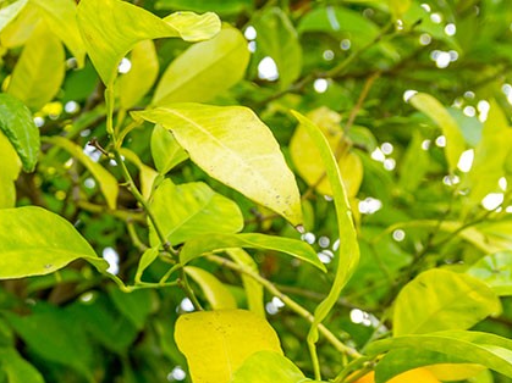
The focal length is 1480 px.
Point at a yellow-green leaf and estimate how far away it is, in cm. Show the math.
Location: (234, 151)
Edge pixels: (169, 105), (303, 217)
Size in pixels = sqrt((303 - 169)^2 + (217 - 105)^2) = 175 px
Physical size: about 8.4 cm
Depth = focal length * physical size / size in pixels = 1480 * 8.4 / 175 = 71.0 cm
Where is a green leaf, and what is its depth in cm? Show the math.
Location: (343, 226)
Edge pixels: (312, 121), (314, 343)
Size in pixels = sqrt((314 - 312)^2 + (343 - 121)^2) = 222 px
Physical size: about 10.8 cm
Depth = focal length * physical size / size in pixels = 1480 * 10.8 / 222 = 72.0 cm
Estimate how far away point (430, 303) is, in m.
0.827
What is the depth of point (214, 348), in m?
0.748
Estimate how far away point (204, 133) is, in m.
0.719
